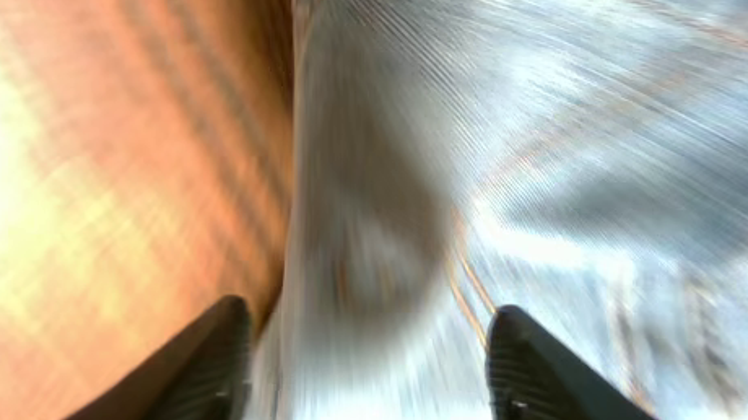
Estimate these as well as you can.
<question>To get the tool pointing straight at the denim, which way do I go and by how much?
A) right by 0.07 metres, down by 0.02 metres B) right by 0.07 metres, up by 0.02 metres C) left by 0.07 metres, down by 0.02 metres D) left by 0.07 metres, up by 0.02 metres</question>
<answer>B</answer>
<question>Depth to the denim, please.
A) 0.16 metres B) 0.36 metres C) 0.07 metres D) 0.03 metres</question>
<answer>A</answer>
